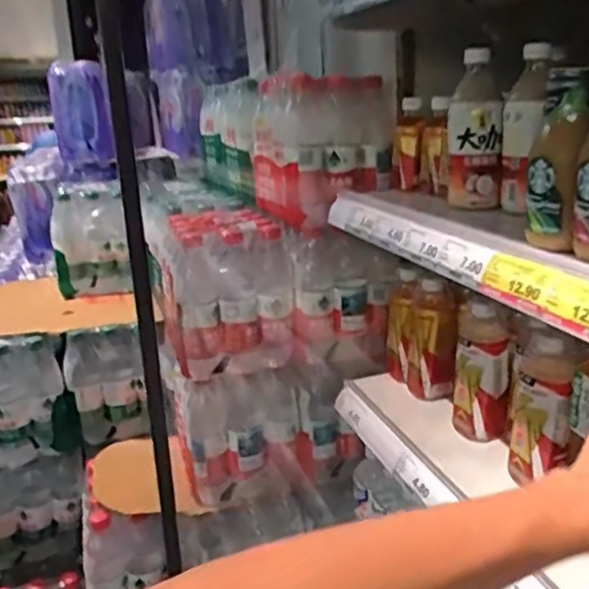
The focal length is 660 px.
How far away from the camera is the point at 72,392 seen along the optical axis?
1.36 meters

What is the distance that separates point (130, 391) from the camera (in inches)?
55.06

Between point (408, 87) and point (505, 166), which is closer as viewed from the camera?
point (505, 166)

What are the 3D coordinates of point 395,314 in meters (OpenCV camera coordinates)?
(0.164, 0.033, 1.044)

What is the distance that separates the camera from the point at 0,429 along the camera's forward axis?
131.9 cm

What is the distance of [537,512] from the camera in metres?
0.33

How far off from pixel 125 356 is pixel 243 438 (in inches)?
15.29

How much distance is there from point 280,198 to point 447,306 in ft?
1.17

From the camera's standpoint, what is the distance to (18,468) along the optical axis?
54.07 inches

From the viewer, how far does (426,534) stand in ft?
1.00

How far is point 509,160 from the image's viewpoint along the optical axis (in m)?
0.74

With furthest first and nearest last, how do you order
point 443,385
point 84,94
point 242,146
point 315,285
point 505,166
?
1. point 84,94
2. point 242,146
3. point 315,285
4. point 443,385
5. point 505,166

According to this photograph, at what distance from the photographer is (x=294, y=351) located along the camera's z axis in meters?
1.09

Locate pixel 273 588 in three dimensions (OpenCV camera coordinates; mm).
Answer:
(-8, 123, 274)

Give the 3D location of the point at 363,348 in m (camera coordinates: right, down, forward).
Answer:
(0.120, 0.092, 1.114)

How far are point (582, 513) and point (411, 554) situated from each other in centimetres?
10.7

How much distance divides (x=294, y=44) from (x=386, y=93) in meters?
0.26

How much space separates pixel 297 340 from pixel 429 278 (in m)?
0.25

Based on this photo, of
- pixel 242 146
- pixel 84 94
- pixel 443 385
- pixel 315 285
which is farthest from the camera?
pixel 84 94

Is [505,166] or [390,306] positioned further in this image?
[390,306]

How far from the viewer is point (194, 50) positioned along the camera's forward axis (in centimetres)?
174.0

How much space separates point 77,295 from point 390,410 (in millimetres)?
896

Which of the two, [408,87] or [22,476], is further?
[22,476]
